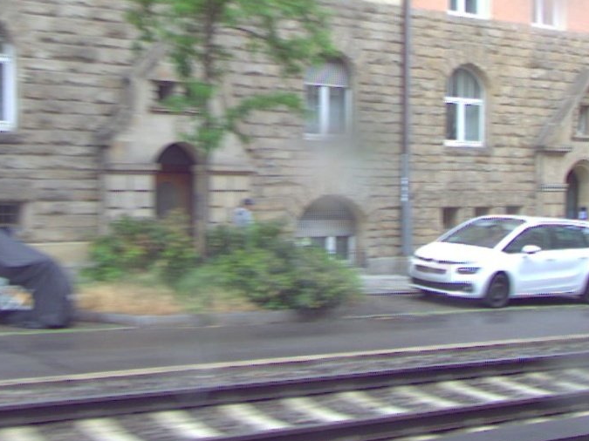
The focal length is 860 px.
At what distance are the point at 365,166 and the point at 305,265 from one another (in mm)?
7696

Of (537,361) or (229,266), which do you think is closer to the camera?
(537,361)

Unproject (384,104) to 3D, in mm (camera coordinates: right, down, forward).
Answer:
(2076, -2690, 21256)

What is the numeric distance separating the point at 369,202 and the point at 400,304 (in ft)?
18.6

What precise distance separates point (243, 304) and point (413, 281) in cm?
468

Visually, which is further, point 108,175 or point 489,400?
point 108,175

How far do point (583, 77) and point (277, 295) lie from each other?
610 inches

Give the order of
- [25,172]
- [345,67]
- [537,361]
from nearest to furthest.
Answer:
[537,361] < [25,172] < [345,67]

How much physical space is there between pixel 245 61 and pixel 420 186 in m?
5.95

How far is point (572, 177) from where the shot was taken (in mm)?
26848

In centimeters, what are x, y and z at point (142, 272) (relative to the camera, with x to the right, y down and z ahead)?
(-243, 79, 1343)

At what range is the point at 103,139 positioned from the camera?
16.4 meters

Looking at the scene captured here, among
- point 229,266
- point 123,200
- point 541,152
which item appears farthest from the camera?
point 541,152

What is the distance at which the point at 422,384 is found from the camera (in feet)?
28.9

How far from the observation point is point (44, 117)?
15.9m

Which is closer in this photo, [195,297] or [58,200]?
[195,297]

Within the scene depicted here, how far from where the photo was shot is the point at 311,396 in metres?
8.00

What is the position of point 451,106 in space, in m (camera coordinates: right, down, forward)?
(3.99, -2.83, 23.19)

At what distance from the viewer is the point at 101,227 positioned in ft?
54.5

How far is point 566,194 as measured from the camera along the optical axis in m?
26.9

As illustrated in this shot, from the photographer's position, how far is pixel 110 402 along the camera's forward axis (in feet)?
22.2

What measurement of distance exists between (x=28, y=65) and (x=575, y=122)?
16.6 metres

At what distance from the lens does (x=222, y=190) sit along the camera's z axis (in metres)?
18.3
